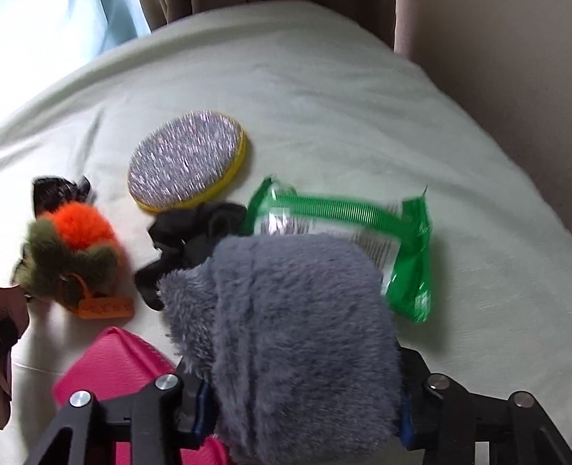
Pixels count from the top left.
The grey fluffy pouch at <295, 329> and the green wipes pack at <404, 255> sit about 7.8 cm from each other.
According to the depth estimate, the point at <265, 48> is 34.3 cm from the camera.
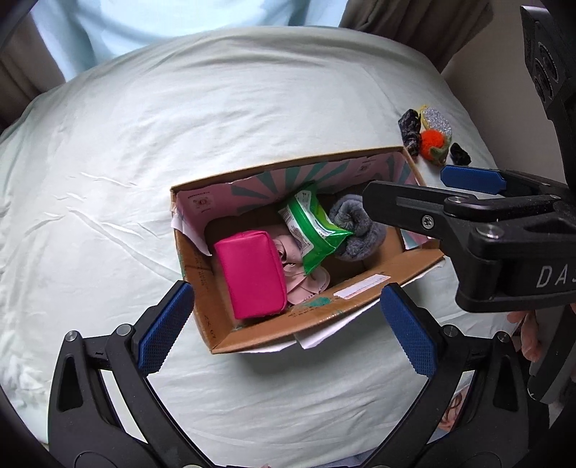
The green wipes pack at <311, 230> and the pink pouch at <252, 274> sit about 8.2 cm from each other.
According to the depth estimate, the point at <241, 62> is 39.3 cm from the camera.
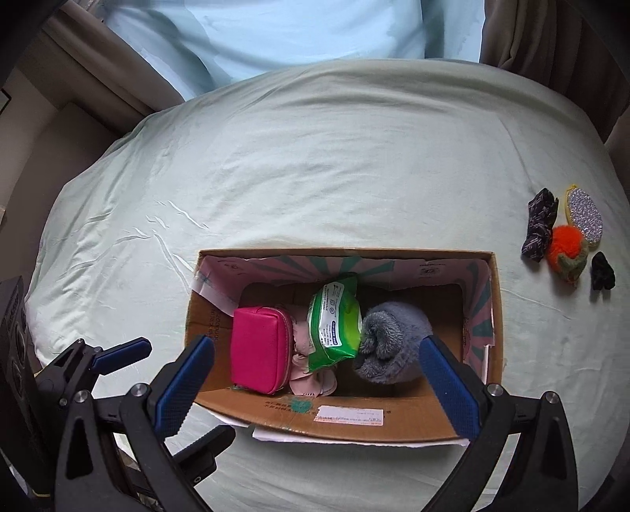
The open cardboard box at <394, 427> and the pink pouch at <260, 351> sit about 16.2 cm from each other.
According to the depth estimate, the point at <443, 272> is 21.8 cm from the camera.
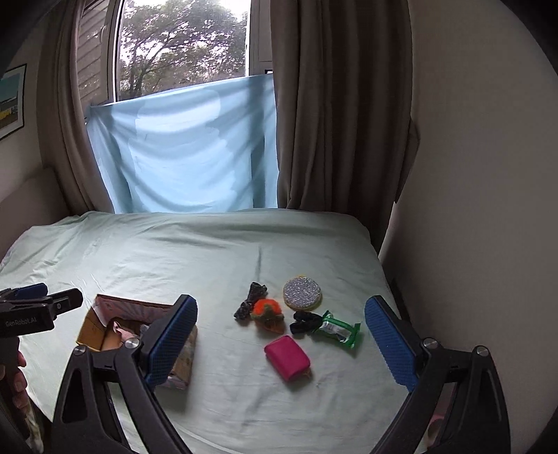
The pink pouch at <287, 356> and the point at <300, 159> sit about 64.7 cm from each other.
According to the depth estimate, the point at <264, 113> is 85.6 cm from the camera.
